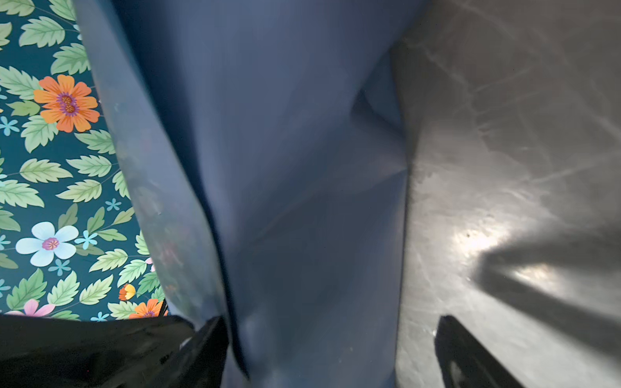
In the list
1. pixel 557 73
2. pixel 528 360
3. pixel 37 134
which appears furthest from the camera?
pixel 37 134

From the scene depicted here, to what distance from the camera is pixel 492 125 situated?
78 mm

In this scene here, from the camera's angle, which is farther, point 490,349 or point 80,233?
point 80,233

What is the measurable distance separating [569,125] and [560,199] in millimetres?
21

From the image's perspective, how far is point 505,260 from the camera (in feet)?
0.29

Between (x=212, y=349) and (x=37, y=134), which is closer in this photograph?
(x=212, y=349)

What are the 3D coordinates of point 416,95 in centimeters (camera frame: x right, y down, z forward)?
(4.0, -3.5, 9.3)

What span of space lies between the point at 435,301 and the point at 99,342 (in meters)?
0.14

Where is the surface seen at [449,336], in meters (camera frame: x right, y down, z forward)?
(0.048, 0.045, 0.087)

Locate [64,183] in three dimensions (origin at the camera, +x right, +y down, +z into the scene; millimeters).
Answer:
(-517, -23, 601)

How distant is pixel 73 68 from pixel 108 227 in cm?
33.1

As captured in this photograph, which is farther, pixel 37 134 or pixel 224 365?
pixel 37 134

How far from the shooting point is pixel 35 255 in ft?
1.96

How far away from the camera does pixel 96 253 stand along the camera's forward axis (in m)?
0.66

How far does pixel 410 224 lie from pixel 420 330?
5.4 centimetres

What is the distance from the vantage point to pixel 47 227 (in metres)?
0.60

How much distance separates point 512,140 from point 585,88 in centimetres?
2.0

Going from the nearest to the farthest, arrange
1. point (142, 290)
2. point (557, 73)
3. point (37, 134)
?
point (557, 73) < point (37, 134) < point (142, 290)

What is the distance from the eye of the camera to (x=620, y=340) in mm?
71

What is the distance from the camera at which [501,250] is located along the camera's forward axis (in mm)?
88

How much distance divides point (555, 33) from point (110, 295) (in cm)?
88.4

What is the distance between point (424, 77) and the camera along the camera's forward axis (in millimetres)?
89

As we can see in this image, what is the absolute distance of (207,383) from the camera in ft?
0.24
